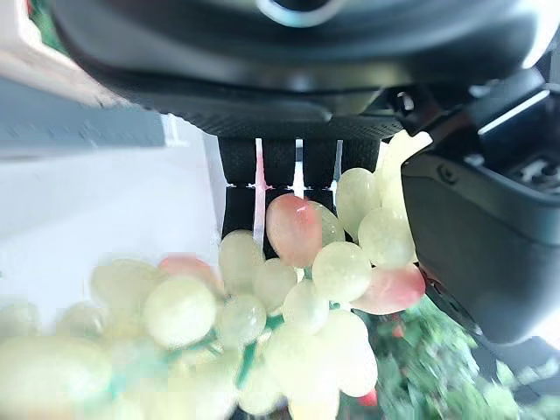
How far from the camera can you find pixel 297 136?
0.10 m

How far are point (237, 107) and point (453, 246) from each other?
0.203 feet

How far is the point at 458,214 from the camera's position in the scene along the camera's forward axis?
61 mm

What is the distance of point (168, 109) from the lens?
0.196 ft

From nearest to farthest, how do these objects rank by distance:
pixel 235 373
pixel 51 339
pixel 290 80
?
pixel 290 80
pixel 51 339
pixel 235 373

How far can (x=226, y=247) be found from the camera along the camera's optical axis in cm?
10.6

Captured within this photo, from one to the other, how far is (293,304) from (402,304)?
3.6 centimetres

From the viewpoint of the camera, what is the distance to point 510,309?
0.209 feet

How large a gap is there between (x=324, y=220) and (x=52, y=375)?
90 millimetres

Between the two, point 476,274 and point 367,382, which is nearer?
point 476,274

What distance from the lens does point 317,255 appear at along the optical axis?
9.2 cm

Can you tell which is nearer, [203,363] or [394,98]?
[394,98]

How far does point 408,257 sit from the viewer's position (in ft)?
0.28

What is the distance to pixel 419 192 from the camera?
0.07 meters

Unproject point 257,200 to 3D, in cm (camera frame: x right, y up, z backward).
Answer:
(-1.8, 0.9, -13.4)

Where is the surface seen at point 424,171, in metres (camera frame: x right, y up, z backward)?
(0.032, 0.011, -0.064)

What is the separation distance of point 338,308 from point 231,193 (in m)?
0.07
